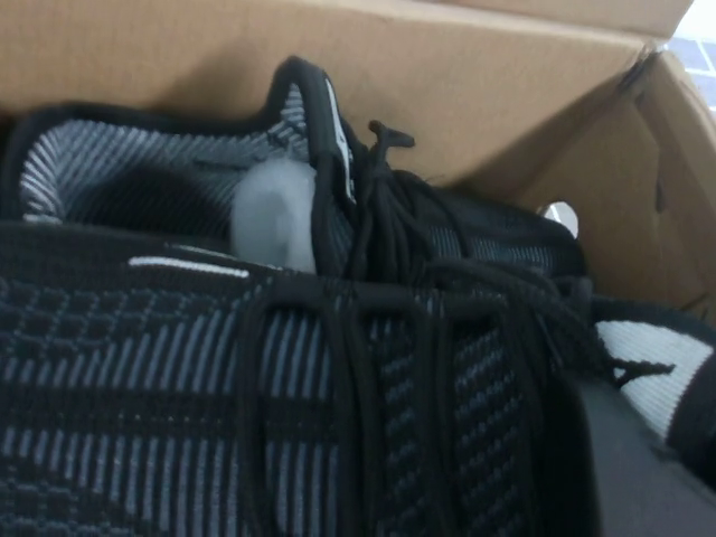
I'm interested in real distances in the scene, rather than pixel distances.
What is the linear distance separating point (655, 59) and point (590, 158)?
50mm

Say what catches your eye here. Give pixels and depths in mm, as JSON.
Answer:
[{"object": "box wall", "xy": [448, 67], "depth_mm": 261}]

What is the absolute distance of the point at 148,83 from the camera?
22.5 centimetres

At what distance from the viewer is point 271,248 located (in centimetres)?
20.5

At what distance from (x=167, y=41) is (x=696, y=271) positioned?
0.214 m

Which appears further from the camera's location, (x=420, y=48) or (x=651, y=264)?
(x=651, y=264)

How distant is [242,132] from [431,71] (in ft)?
0.254

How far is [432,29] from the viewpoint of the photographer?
24.4cm

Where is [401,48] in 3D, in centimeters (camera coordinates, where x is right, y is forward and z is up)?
(1.7, 24.6, 8.3)

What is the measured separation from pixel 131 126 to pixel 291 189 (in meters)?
0.061

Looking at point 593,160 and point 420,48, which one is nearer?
point 420,48

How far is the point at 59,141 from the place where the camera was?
213 millimetres

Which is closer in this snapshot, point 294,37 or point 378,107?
point 294,37

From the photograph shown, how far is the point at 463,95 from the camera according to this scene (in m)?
0.276

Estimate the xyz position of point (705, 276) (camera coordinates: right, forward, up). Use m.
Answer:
(0.137, 0.265, 0.000)

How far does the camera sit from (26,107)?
0.218 m

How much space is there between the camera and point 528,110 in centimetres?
29.7

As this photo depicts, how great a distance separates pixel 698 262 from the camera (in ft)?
0.879
